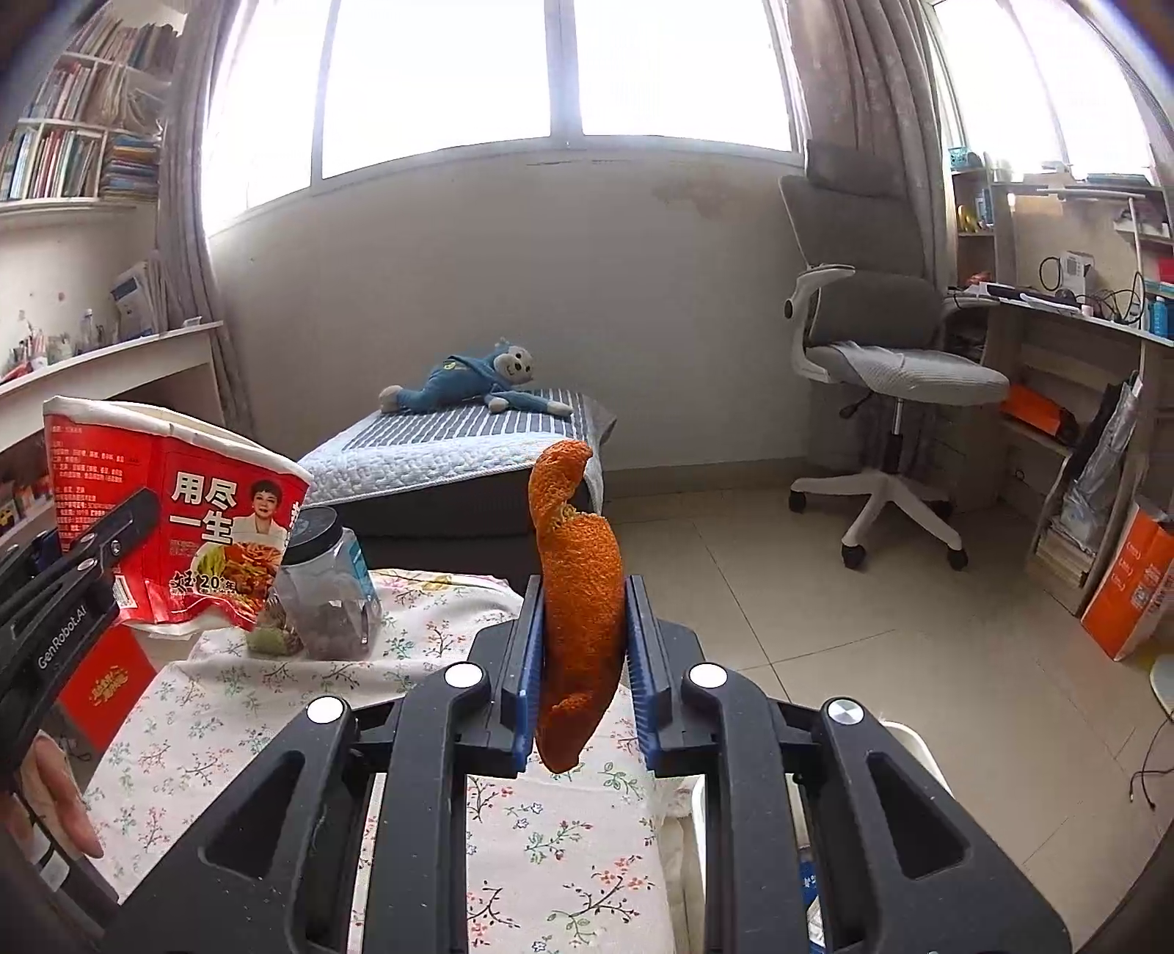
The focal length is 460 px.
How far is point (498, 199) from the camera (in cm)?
105.8
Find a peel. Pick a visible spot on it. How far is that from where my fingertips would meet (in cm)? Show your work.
Where the fingertips would meet: at (591, 605), depth ≈ 12.9 cm
Peel: at (577, 624), depth ≈ 10.3 cm
Forward = object depth − fingertip depth = 10.3 − 12.9 = -2.6 cm
Right of the fingertips ≈ -0.4 cm
Down from the fingertips ≈ -0.3 cm
Total distance = √(forward² + right² + down²) = √((-2.6)² + (-0.4)² + (-0.3)²) = 2.6 cm
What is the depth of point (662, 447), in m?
1.36
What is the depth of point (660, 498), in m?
1.38
